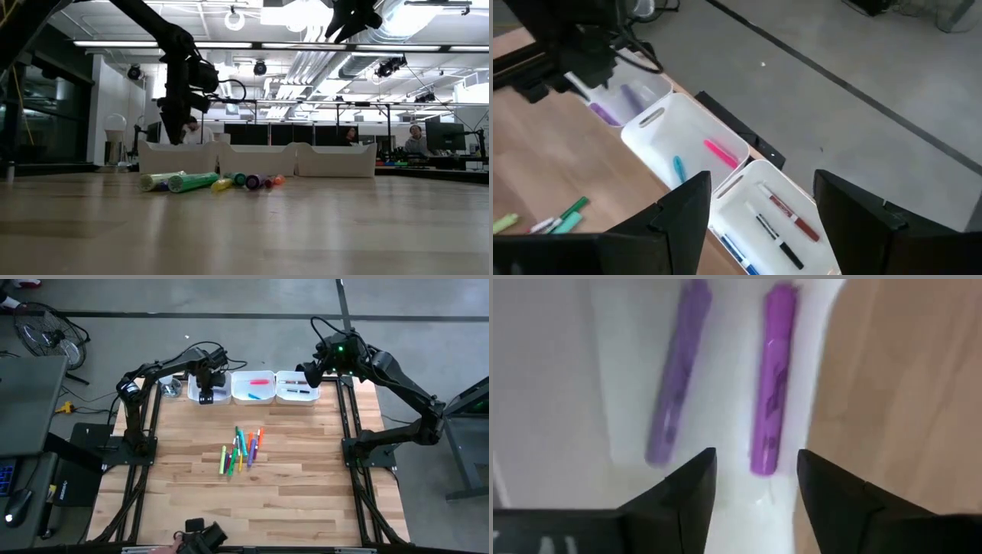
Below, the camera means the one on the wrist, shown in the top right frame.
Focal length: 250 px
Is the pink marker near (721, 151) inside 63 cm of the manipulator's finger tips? yep
